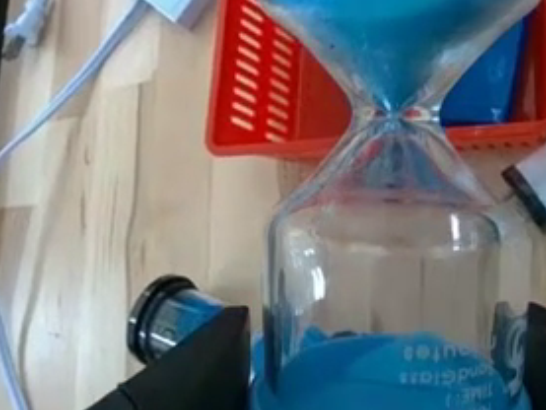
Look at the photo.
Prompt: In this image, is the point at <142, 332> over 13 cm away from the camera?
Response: yes

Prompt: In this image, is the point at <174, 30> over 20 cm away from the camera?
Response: yes

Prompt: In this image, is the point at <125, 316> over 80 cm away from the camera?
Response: no

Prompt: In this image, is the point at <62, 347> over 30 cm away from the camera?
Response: yes

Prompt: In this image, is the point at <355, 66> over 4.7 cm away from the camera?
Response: yes

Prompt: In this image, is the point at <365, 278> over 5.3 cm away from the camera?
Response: yes

